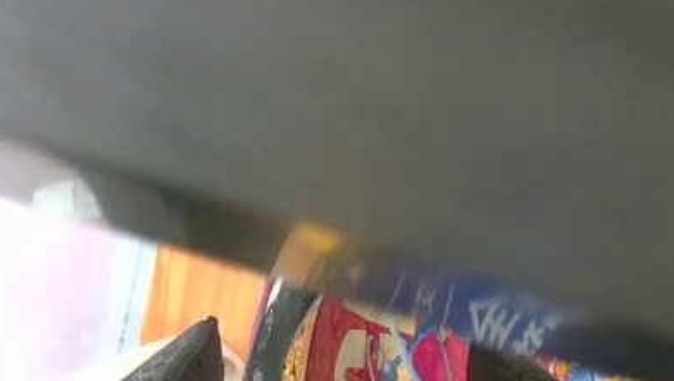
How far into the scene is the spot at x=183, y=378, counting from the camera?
0.104 m

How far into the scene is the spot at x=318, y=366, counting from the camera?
0.147 m

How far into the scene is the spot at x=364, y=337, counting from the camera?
0.161 m

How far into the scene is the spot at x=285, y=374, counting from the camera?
0.133 m

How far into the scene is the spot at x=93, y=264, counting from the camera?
0.515 m

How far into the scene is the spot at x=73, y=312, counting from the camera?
0.501 m

